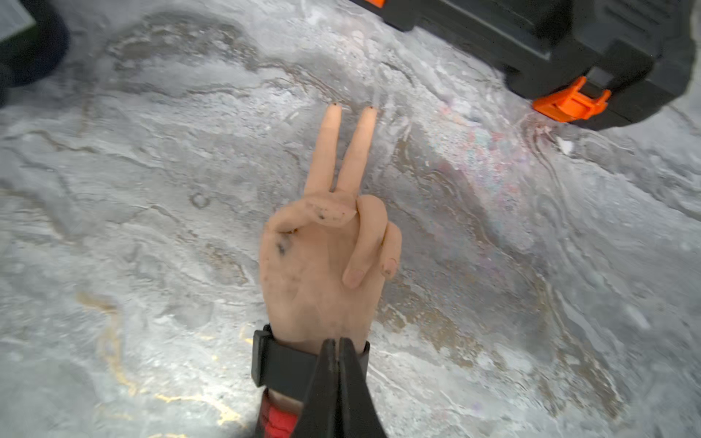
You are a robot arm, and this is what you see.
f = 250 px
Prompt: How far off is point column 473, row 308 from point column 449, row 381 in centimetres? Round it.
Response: 6

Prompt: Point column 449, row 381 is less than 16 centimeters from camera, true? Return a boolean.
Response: False

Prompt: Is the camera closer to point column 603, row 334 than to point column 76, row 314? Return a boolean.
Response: False

